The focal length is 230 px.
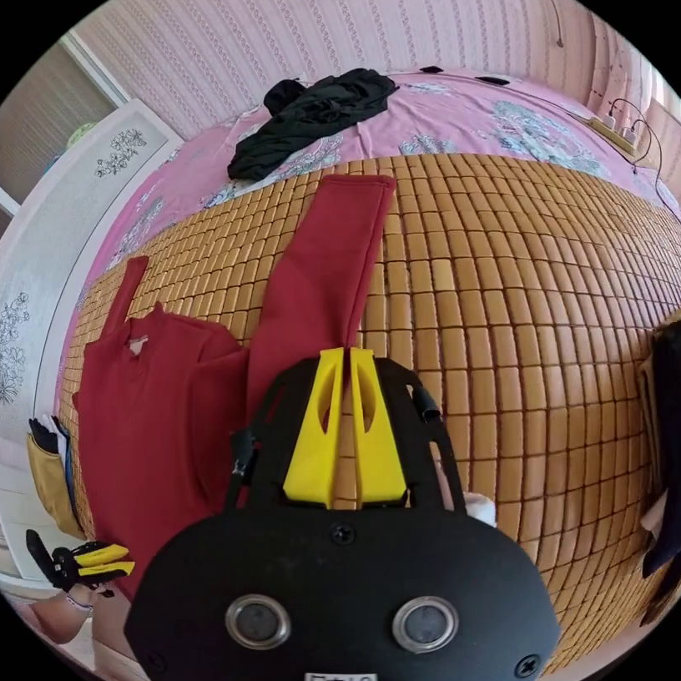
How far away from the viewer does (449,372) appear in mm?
175

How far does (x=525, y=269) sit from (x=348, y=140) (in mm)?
368

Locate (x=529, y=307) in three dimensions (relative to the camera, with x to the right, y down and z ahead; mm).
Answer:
(170, -31, 169)

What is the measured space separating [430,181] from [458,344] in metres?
0.218

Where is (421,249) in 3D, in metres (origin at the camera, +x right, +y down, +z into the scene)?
(0.081, -0.092, 0.218)

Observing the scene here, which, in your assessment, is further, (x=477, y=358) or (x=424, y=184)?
(x=424, y=184)

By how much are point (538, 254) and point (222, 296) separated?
371 millimetres

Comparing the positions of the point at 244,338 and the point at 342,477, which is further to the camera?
the point at 244,338

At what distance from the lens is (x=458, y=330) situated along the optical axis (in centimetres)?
18.3

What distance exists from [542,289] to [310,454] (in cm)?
24.1

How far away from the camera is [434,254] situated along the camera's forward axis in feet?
0.697

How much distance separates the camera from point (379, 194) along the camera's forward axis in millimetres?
234

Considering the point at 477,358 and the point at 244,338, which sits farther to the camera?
the point at 244,338

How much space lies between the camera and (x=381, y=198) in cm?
23.2

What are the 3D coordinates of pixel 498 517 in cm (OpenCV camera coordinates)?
(12.2, 13.4, 12.2)

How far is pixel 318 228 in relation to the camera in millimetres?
231

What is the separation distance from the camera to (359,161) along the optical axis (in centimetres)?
29.8

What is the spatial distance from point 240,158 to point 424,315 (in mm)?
509

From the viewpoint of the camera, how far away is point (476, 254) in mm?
199

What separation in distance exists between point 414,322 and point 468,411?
0.087m

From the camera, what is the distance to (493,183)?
22.3 centimetres
